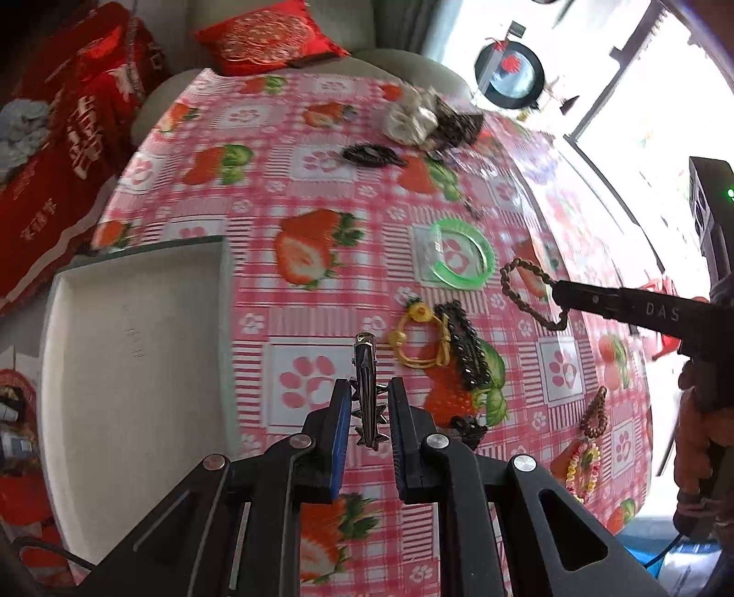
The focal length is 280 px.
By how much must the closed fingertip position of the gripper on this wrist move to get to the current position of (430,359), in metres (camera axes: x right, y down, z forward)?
(0.050, 0.002, 0.095)

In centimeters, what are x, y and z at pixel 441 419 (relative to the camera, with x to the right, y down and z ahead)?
(5.7, 8.4, 20.9)

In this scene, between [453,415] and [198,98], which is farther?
[198,98]

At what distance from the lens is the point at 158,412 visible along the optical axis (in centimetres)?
16.3

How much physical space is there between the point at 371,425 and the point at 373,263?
0.520 feet

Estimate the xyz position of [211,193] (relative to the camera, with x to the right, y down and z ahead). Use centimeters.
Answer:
(-17.0, -12.9, 24.9)

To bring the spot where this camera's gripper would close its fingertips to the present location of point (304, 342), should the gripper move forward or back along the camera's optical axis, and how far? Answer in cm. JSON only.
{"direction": "forward", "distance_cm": 8.2}

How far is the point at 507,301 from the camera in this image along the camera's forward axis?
0.266 meters

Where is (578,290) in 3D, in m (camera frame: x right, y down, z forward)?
(0.144, -0.016, 0.157)

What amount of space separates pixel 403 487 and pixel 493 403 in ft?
0.608

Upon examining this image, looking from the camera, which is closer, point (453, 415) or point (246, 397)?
point (246, 397)

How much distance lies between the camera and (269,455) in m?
0.072

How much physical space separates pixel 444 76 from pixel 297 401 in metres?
0.949

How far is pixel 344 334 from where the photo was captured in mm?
221

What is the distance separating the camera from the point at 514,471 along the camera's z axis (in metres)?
0.063

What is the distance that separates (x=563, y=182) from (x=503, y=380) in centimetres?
43.7

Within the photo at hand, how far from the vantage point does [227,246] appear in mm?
196

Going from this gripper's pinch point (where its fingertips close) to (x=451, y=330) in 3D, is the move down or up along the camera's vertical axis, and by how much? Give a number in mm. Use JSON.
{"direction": "up", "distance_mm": 21}

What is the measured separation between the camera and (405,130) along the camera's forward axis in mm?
320

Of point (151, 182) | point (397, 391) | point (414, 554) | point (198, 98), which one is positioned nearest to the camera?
point (397, 391)

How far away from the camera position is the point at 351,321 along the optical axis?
0.741ft

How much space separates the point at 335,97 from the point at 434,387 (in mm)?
450

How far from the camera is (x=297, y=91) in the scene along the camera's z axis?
358 millimetres

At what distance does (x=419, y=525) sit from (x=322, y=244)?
0.252 meters

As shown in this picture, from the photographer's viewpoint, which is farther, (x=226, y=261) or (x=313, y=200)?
(x=313, y=200)

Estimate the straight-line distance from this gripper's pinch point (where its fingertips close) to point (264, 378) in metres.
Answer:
0.103

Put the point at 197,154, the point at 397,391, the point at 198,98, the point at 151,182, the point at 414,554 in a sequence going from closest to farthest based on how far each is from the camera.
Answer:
the point at 397,391 < the point at 414,554 < the point at 151,182 < the point at 197,154 < the point at 198,98
